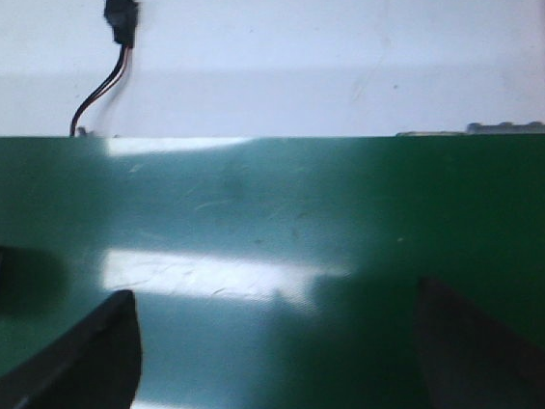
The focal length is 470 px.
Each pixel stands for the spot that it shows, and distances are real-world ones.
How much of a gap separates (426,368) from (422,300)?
1.5 centimetres

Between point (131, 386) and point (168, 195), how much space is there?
0.502ft

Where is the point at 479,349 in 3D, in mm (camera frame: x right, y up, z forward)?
(36, -25, 83)

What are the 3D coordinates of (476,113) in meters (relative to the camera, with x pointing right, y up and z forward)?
(0.130, 0.058, 0.302)

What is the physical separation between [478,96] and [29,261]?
0.932ft

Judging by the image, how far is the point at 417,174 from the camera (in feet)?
0.764

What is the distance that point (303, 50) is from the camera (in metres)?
0.329

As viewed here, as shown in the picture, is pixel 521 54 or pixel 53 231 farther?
pixel 521 54

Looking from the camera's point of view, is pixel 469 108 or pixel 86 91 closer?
pixel 469 108

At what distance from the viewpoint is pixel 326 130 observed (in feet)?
1.033

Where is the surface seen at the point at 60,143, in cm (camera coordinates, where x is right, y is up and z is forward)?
(-11.8, 3.4, 26.6)

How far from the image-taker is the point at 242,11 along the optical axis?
34.3 cm

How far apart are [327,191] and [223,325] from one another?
0.275ft

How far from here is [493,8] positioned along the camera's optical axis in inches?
12.38

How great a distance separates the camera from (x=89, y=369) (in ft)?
0.284

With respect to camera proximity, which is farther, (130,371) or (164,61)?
(164,61)

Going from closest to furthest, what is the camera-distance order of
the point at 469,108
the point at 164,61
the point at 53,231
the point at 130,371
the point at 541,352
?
1. the point at 541,352
2. the point at 130,371
3. the point at 53,231
4. the point at 469,108
5. the point at 164,61

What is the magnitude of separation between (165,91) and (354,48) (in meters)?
0.136

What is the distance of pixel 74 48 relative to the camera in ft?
1.175

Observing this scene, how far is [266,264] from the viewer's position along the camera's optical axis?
0.237 m

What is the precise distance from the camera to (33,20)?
36.9 centimetres

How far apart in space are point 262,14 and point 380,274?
0.211 meters

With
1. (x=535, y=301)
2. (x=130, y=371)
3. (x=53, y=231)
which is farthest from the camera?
(x=53, y=231)
